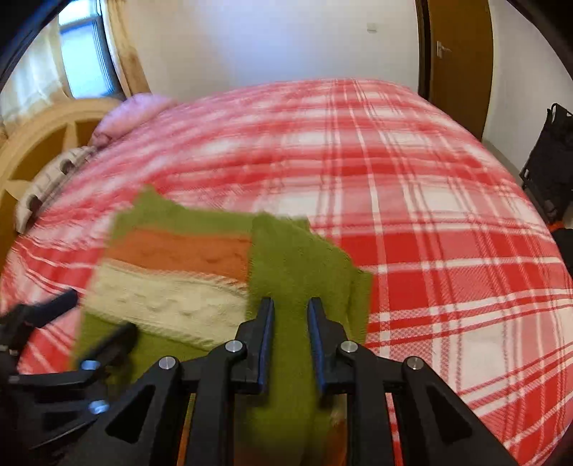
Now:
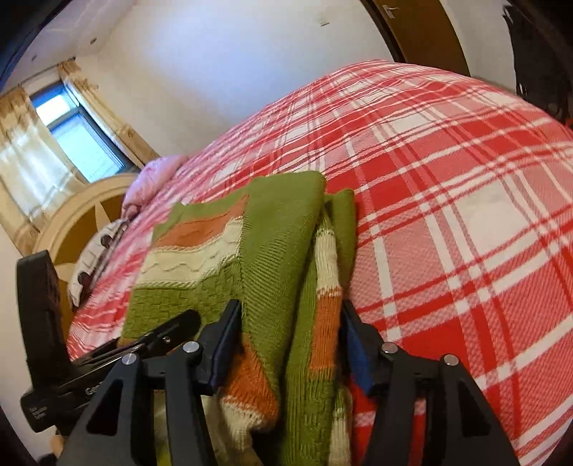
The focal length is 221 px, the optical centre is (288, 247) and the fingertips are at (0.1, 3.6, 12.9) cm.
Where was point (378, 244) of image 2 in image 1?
[384, 353]
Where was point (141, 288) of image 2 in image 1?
[88, 314]
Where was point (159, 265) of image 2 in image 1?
[111, 289]
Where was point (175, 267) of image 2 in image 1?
[131, 297]
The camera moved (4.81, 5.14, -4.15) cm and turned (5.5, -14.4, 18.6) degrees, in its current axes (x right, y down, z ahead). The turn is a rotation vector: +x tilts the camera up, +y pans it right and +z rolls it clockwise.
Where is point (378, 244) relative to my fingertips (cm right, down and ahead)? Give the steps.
Same point in image 1: (384, 353)
Lens distortion: too large to triangulate
Estimated depth: about 13.2 cm
Right of the camera: about 5.7 cm
Down from the camera: about -0.1 cm
From the fingertips = (right, down, depth) - fingertips = (5.7, -0.1, 13.2) - (0.1, 3.6, 12.9) = (5.6, -3.7, 0.3) cm
If I closed now, would that point be between the fingertips? no
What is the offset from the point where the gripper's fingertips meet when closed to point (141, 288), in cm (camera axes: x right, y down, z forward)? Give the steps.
Same point in image 1: (88, 314)
Lens distortion: too large to triangulate
Estimated depth: about 16.7 cm
Right of the camera: about -13.4 cm
Down from the camera: about 3.8 cm
From the fingertips = (right, down, depth) - fingertips = (-13.4, 3.8, 16.7) - (0.1, 3.6, 12.9) = (-13.5, 0.2, 3.8) cm
If I closed now, would that point be between the fingertips? no
